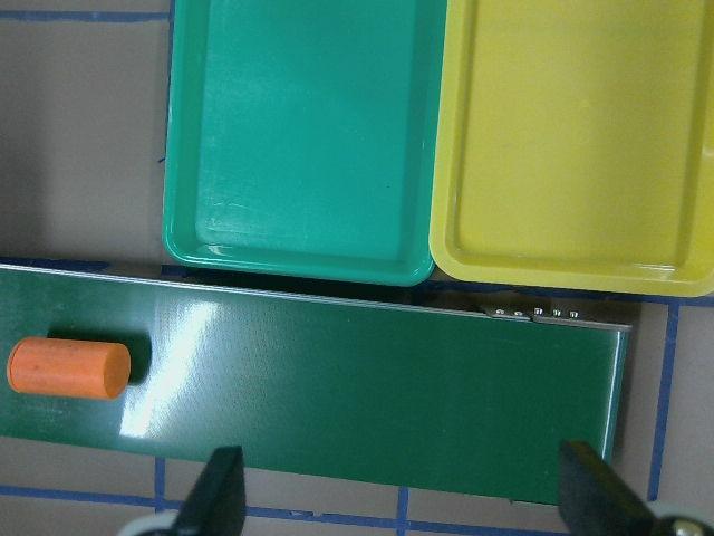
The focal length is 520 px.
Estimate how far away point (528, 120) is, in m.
0.470
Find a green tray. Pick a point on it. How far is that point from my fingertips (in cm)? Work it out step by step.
Where the fingertips would meet: pixel (397, 455), depth: about 16.0 cm
Green tray: pixel (304, 112), depth: about 48.3 cm
Ahead = object depth - fingertip depth = 48.3 - 16.0 = 32.3 cm
Right of the fingertips: about -6.3 cm
Down from the fingertips: about -20.2 cm
Straight-line distance = sqrt(ahead^2 + right^2 + down^2) = sqrt(32.3^2 + (-6.3)^2 + (-20.2)^2) = 38.6 cm
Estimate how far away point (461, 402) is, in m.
0.425
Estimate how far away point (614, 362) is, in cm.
41.5
